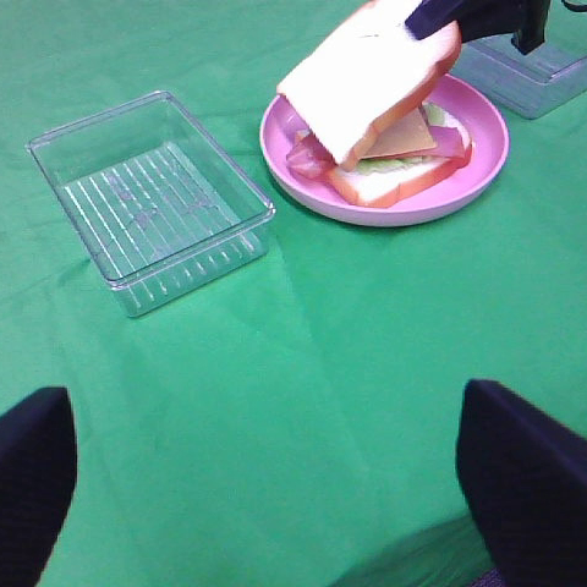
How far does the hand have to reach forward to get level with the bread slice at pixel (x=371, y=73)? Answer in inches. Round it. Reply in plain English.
In the pointing direction, the distance still to close between the jaws and the bread slice at pixel (x=371, y=73) is 15 in.
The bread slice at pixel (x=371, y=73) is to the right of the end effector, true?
yep
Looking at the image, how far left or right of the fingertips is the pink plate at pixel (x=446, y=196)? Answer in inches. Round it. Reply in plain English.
The left/right displacement of the pink plate at pixel (x=446, y=196) relative to the tool tip is 6 in to the right.
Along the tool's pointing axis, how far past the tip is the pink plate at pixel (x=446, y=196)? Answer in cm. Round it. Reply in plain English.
Ignoring sideways offset, the pink plate at pixel (x=446, y=196) is ahead of the fingertips along the gripper's axis by 38 cm.
